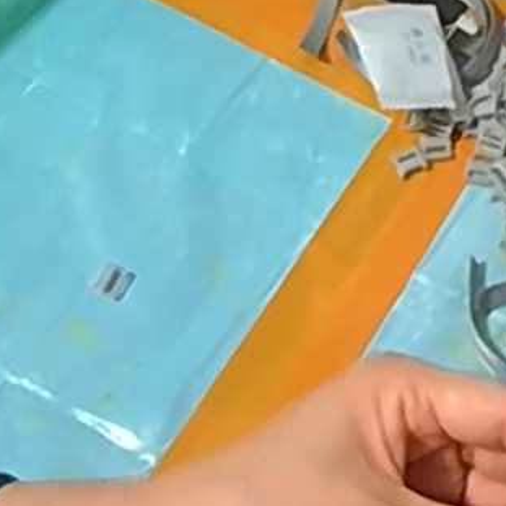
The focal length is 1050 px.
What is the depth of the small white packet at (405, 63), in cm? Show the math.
Endpoints: (341, 14), (455, 106)
Actual size ≈ 6.2 cm
Size in pixels = √((455 - 341)² + (106 - 14)²) = 146 px
Depth = focal length · actual size / size in pixels = 1050 · 6.2 / 146 = 44.6 cm
